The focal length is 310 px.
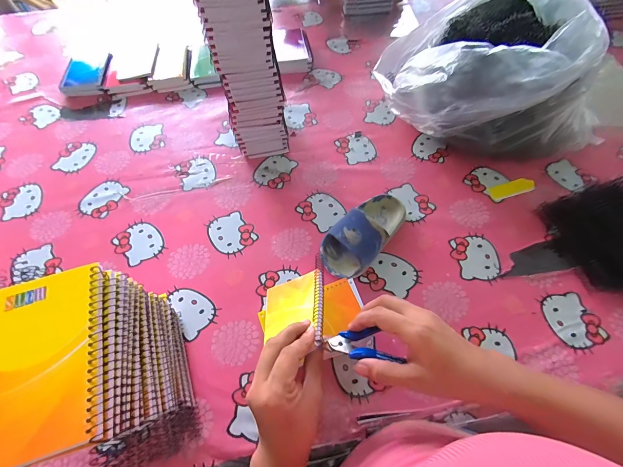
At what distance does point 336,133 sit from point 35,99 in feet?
2.33

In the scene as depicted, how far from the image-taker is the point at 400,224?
0.53m

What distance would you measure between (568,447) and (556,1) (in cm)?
64.3

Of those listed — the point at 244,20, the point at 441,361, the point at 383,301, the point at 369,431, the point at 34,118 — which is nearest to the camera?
the point at 441,361

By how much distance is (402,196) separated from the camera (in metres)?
0.57

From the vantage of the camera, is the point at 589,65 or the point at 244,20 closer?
the point at 244,20

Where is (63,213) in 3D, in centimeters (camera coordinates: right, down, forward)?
(-45.2, -3.7, 56.5)

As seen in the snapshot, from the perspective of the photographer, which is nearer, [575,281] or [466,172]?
[575,281]

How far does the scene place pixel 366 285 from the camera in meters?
0.49

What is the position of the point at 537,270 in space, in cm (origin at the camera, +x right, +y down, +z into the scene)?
(35.4, 5.9, 48.9)

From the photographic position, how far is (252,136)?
22.99 inches

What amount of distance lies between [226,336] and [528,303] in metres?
0.45

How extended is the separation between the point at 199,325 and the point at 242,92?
379 mm

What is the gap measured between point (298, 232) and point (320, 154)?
190 millimetres

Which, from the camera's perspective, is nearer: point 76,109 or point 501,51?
point 501,51

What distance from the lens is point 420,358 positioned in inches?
10.95

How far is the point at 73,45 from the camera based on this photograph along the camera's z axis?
0.83 meters

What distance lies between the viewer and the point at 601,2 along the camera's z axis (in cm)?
82.0

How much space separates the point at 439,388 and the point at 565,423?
3.82 inches

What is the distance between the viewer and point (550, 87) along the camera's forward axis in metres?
0.48

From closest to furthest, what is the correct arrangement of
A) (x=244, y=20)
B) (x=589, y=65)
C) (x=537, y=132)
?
(x=244, y=20), (x=589, y=65), (x=537, y=132)

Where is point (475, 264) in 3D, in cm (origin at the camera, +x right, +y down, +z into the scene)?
(26.6, 5.0, 50.5)

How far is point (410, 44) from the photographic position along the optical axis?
67.4 cm
